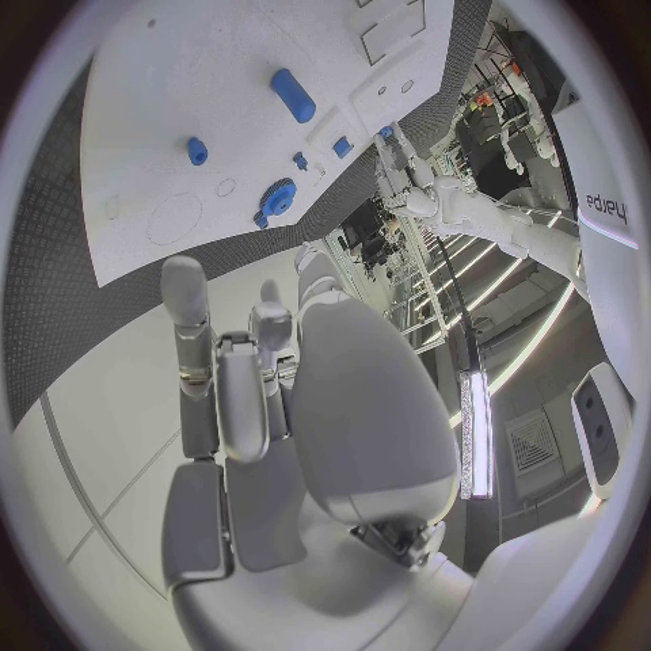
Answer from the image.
Question: Tell me the distance from the camera to the surface at (214,271). (Unit: centimetres) Leave out the unit.
Answer: 33.8

Question: What depth would a depth sensor at the camera report for the surface at (213,205)? (Unit: centimetres) Leave out the unit.
Answer: 18.2

Question: Measure how far the surface at (214,271) and the surface at (229,149) are from each other. (Unit: centimetres) Leave out the unit.
Answer: 25.0

